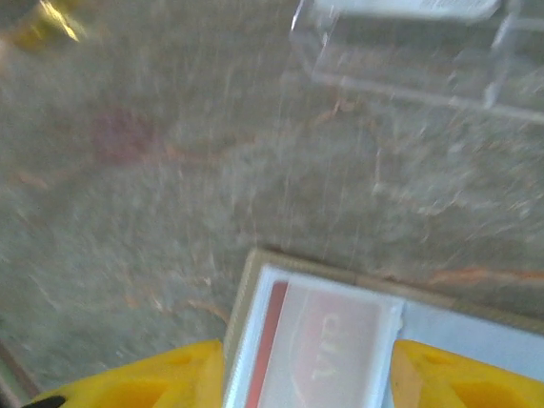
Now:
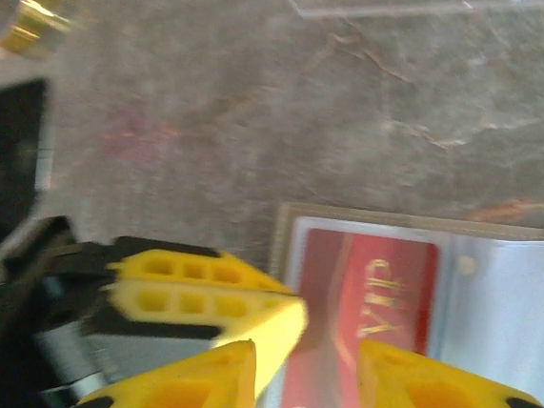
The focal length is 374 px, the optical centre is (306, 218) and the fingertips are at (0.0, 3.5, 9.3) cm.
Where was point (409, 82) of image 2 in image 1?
[399, 154]
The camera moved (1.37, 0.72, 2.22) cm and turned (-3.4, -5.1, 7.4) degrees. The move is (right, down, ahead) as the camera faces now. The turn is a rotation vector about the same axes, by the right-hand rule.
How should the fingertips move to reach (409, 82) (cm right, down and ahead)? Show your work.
Same point in image 1: (399, 154)
Lens distortion: small
Without the rotation = (399, 154) rotated by (3.4, 5.1, -7.4) degrees = (426, 115)
Disparity in y = 115 - 82 = 33 px
Pixels from centre = 115 - 218 = -103 px
Depth = (focal length * move down - pixels from centre * move ahead) / disparity = (374 * 0.72 - (-103) * 2.22) / 33 = (269.28 - (-228.66)) / 33 = 497.94 / 33 = 15.1 cm
Right of the camera = (x - centre x) * depth / focal length = (409 - 306) * 15.1 / 374 = 4.2 cm
Down from the camera = (y - centre y) * depth / focal length = (82 - 218) * 15.1 / 374 = -5.5 cm
From the fingertips = (right, down, depth) - fingertips = (4.2, -5.5, 15.1) - (0.0, 3.5, 9.3) = (4.2, -9.0, 5.8) cm
Would the fingertips close on that exact spot? no
